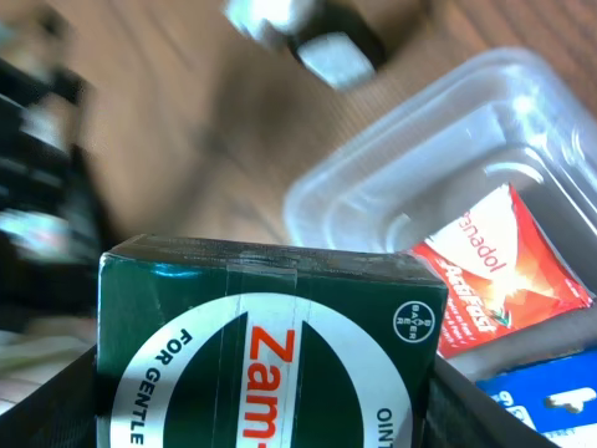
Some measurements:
distance from camera to pixel column 205, row 377: 7.3 cm
far object pixel column 539, row 196 vs pixel column 348, row 284: pixel column 539, row 196
estimated depth of pixel column 259, row 60: 37.6 cm
camera-to-pixel column 567, row 203 distance: 23.5 cm
